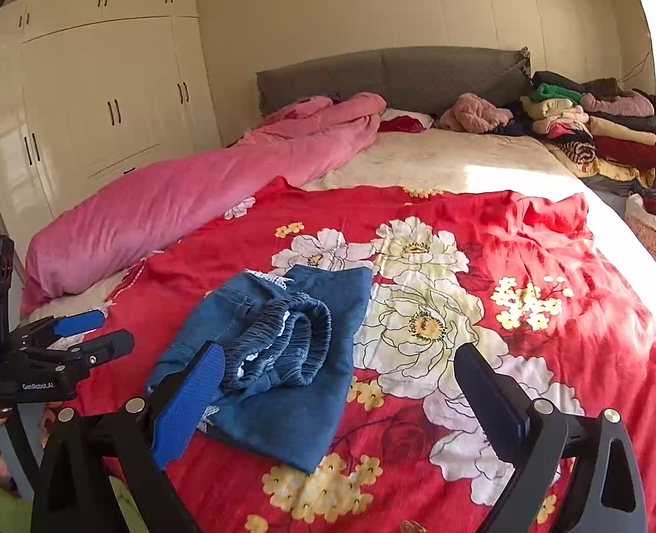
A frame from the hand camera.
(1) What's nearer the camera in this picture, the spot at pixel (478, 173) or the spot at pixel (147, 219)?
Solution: The spot at pixel (147, 219)
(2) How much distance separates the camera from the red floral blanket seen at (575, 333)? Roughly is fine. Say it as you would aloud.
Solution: Eight inches
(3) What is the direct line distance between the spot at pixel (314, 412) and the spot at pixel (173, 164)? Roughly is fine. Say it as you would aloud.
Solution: Twenty-seven inches
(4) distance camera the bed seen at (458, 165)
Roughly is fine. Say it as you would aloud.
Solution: Thirty-two inches
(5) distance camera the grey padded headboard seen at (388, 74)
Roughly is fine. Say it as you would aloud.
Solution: Sixty-five inches
